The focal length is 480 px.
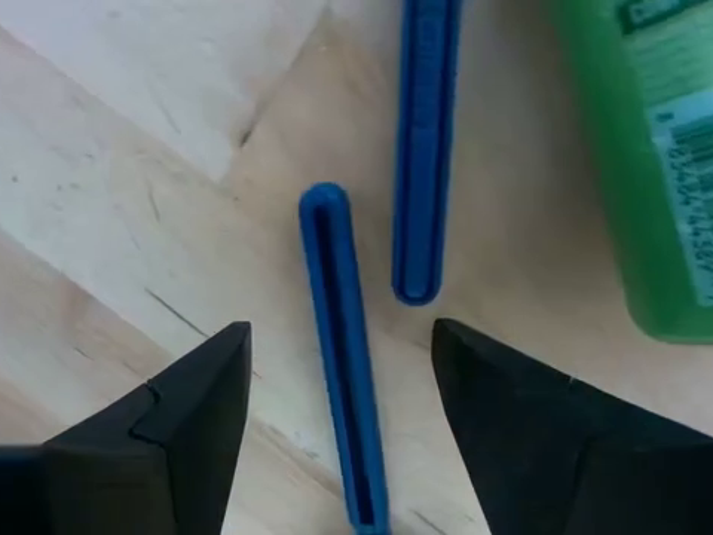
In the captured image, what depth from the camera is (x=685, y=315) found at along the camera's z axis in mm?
81

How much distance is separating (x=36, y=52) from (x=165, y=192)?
0.041 m

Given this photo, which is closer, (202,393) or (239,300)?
(202,393)

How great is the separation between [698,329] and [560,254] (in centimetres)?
2.6

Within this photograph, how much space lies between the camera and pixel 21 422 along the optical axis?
135mm

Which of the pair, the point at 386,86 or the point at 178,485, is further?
the point at 386,86

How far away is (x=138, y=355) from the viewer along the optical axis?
0.121 metres

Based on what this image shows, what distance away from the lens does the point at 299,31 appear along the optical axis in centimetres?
9.1

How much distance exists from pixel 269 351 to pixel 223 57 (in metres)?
0.066

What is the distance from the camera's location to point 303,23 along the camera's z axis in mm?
91

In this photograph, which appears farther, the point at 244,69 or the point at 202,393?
the point at 244,69

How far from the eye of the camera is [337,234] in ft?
0.336

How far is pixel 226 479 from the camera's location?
0.083m

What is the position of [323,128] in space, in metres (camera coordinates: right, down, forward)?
(-0.007, -0.028, 0.097)

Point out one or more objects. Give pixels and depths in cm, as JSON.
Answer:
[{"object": "green bottle", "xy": [667, 149], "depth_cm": 7.3}]

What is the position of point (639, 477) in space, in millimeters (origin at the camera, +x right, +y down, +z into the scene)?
(30, 22, 54)

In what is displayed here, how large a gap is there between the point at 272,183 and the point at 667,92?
0.068 meters

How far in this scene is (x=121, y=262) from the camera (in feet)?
0.369
